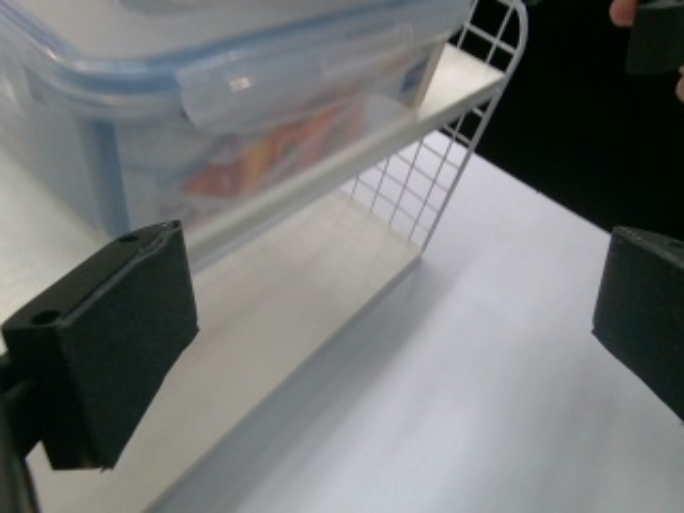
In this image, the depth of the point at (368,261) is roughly 0.431m.
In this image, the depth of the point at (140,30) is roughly 0.119m.
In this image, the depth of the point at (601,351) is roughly 0.435m.
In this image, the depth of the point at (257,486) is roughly 0.301m.
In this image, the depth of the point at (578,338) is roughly 0.440m.
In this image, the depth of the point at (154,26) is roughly 0.122m.
